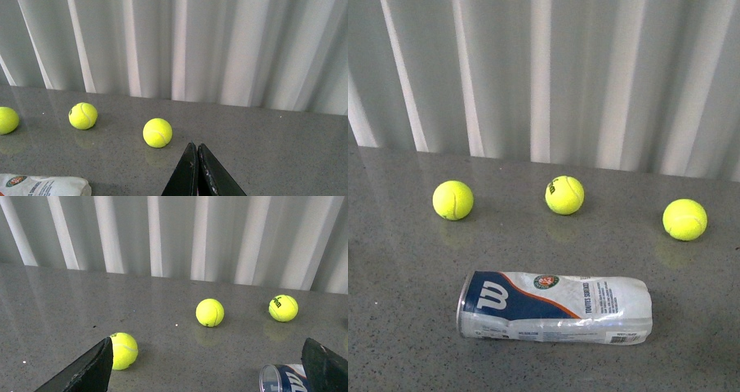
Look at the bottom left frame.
lateral correction for the can near [286, 389]: right 14 centimeters
Image-frame vertical shift to point the gripper at the can near [286, 389]: down
range to the can near [286, 389]: 34 centimeters
